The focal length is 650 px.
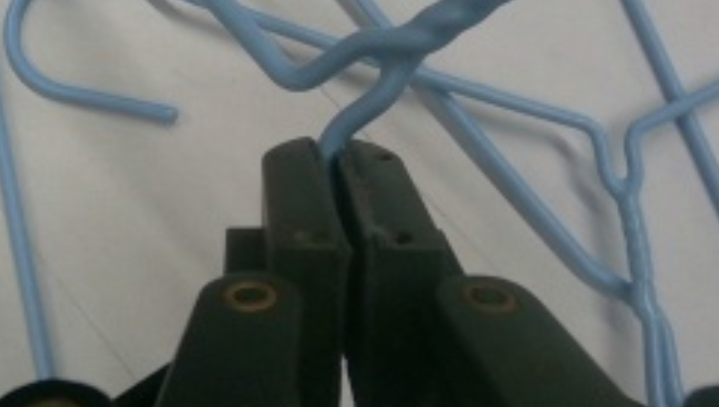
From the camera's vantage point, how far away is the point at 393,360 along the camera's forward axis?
0.260 ft

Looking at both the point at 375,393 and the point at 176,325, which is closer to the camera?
the point at 375,393

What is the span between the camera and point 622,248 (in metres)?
0.199

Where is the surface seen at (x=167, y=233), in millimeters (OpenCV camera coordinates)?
(-52, 8, 171)

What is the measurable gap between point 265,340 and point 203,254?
11.2 centimetres

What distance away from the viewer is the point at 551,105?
20.8cm

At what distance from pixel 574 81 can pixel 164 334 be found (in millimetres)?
146

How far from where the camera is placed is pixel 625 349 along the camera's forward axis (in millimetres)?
190

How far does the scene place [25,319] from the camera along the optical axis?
157 millimetres

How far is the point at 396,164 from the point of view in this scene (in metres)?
0.101

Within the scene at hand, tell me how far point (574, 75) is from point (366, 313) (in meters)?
0.159

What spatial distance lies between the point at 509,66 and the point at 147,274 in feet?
0.417

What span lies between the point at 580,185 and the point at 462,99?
0.043 metres

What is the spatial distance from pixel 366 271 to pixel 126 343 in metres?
0.106

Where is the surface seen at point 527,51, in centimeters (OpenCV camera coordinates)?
(5.2, -4.8, 21.1)

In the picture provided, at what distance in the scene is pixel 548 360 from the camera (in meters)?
0.064

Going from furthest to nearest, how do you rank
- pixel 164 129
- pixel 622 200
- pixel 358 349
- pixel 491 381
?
1. pixel 622 200
2. pixel 164 129
3. pixel 358 349
4. pixel 491 381

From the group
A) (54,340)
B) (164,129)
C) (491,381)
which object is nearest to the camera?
(491,381)

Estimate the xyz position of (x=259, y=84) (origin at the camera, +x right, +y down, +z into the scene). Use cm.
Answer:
(-3.0, -3.5, 18.9)

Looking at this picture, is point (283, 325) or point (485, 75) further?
point (485, 75)

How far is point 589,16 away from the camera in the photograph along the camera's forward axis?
22.0 cm

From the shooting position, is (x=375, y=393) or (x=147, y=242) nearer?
(x=375, y=393)

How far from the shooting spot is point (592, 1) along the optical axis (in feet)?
0.731
